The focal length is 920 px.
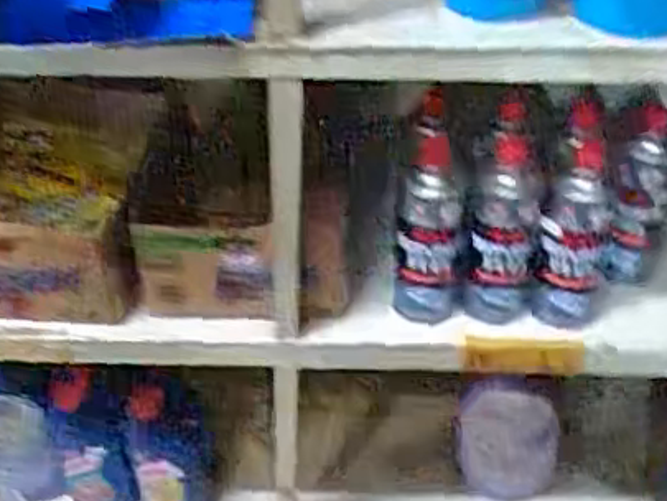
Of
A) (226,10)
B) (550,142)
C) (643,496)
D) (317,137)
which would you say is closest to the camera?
(226,10)

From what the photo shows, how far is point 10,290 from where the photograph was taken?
87.7cm

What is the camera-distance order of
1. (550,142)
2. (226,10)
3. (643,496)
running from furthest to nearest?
(643,496) > (550,142) > (226,10)

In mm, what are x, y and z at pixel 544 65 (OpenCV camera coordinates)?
(153, -135, 662)

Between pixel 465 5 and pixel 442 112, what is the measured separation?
0.288 ft

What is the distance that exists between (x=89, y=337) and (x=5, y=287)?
0.303 feet

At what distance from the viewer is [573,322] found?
2.892ft

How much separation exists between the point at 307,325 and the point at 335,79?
29.2cm

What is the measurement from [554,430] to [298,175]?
50.4 cm

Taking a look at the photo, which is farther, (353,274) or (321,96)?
(353,274)

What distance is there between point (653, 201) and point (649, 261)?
0.205 ft

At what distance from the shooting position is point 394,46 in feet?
2.23

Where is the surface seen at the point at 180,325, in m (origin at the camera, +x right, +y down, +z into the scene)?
(-0.149, 0.073, 0.907)

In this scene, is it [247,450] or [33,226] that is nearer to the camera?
[33,226]

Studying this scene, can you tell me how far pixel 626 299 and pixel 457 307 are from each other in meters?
0.17

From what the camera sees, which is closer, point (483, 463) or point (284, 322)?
point (284, 322)

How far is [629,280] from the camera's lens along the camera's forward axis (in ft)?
2.96

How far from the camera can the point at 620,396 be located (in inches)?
44.92

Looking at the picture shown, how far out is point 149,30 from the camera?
667mm

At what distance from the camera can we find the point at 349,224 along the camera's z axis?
2.802 ft

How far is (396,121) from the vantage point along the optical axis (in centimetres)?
76.7

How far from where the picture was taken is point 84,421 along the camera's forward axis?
3.491 ft

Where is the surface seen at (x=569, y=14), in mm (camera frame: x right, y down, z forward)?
(179, -179, 690)
